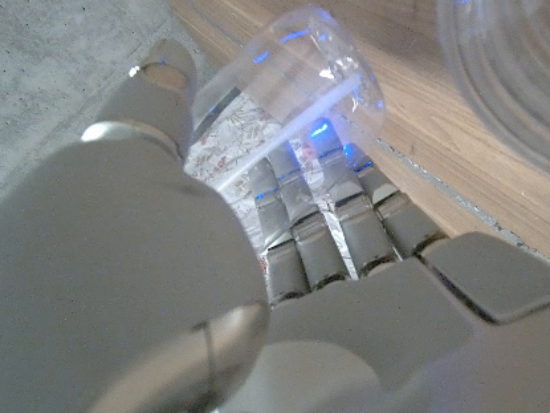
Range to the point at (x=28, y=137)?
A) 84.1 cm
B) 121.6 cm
A)

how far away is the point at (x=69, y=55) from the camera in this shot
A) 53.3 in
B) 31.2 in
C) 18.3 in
B)

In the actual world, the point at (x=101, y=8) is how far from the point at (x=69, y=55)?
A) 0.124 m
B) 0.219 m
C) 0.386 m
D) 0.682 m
A)

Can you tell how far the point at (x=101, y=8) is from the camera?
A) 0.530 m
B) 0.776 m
B)

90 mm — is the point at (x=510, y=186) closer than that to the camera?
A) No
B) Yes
A)

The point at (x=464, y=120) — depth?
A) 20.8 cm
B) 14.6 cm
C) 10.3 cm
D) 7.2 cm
A)

